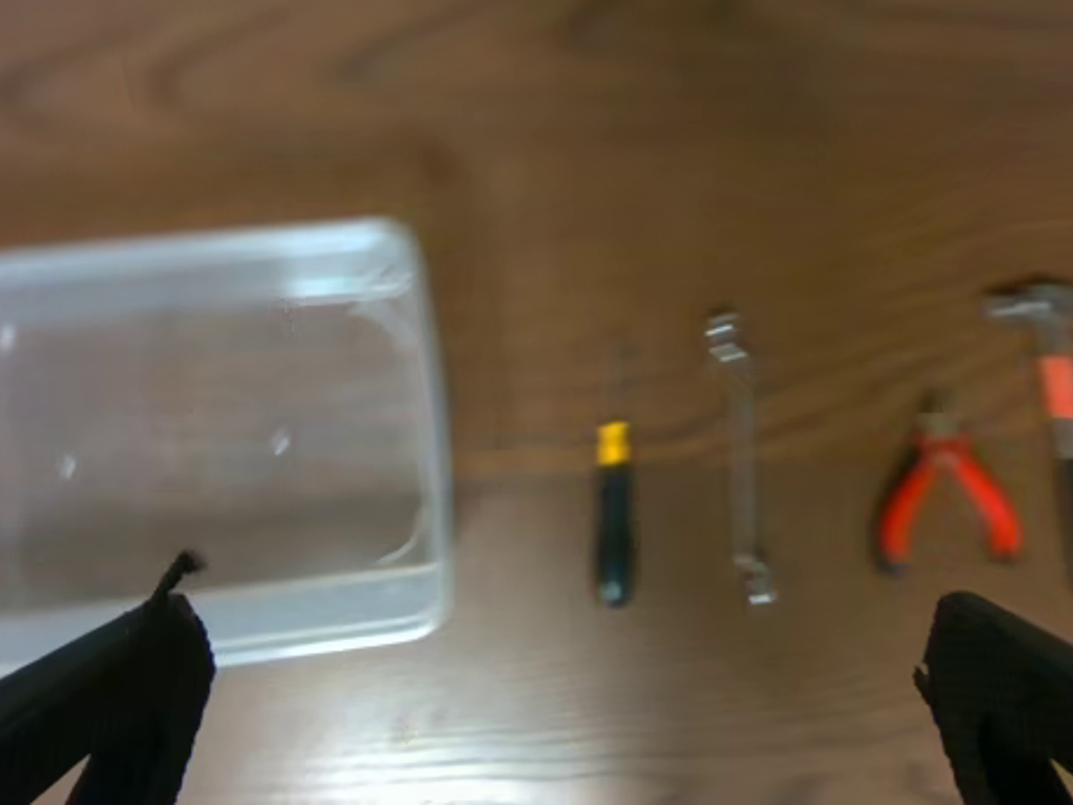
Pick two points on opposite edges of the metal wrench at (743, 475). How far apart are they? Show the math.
Actual span ~ 16.6 cm
Opposite edges: (723, 311), (759, 603)
Span in the image = sqrt((759 - 723)**2 + (603 - 311)**2) = 294 px
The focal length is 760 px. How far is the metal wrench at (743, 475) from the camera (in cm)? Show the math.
Depth = focal length * actual span / span in the image = 760 * 16.6 / 294 = 42.9 cm
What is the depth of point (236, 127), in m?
0.437
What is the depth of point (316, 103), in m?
0.439
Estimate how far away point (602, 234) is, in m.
0.440
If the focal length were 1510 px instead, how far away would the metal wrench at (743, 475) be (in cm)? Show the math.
Depth = focal length * actual span / span in the image = 1510 * 16.6 / 294 = 85.3 cm
